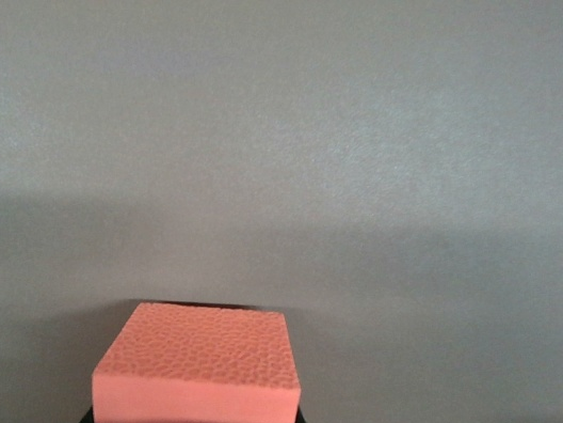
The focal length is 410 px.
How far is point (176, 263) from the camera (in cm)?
18.1
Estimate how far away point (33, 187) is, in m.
0.171
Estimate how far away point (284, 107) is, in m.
0.174
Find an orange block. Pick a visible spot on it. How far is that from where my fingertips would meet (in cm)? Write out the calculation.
Where the fingertips would meet: at (199, 417), depth ≈ 16.4 cm
Orange block: at (196, 387), depth ≈ 11.8 cm
Forward = object depth − fingertip depth = 11.8 − 16.4 = -4.6 cm
Right of the fingertips ≈ 0.2 cm
Down from the fingertips ≈ -2.6 cm
Distance = √(forward² + right² + down²) = √((-4.6)² + 0.2² + (-2.6)²) = 5.3 cm
